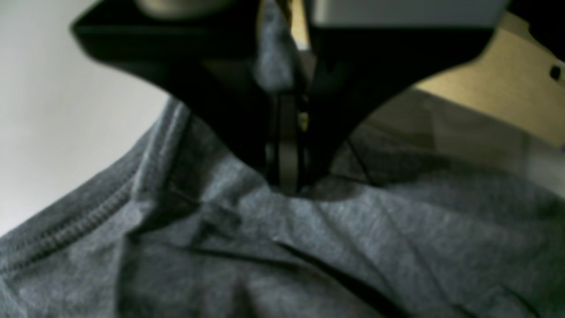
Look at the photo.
1. In three-dimensional space, how far apart are point <10, 115> and point <21, 41> in cm? Digits only.
7.2
2. Is point <13, 110> less than 37 cm away from where the picture was taken?
yes
3. What's the distance from my viewpoint to point <17, 98> in cm? Digits only.
15.6
4. How far would I have to move to get from point <12, 82> to point <17, 98> in a straight line in cm? Digits only.
1.7
5. Is point <21, 41> less than 10 cm from the camera?
no
